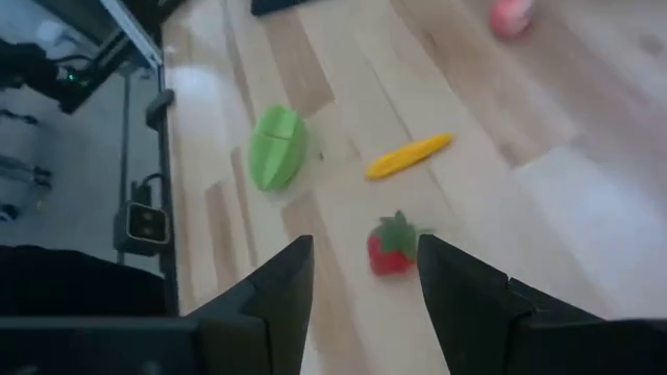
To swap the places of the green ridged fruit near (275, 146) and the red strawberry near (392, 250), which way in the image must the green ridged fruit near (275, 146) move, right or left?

right

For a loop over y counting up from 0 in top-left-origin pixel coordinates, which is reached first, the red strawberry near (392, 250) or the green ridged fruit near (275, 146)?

the green ridged fruit

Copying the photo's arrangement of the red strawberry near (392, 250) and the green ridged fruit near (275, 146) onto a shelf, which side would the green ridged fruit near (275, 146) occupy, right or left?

left

